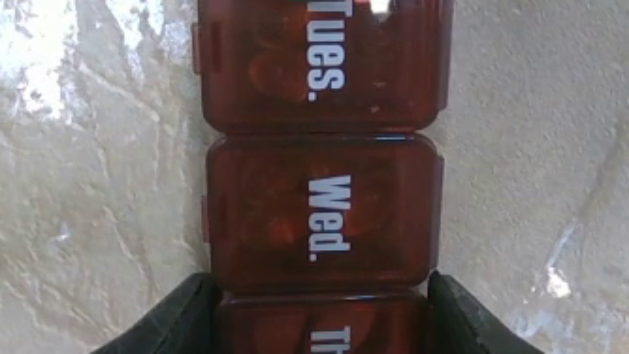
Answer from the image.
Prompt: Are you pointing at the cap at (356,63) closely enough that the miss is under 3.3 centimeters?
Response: no

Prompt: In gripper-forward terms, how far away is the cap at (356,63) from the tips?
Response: about 0.9 centimeters

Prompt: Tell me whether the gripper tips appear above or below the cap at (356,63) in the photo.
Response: below

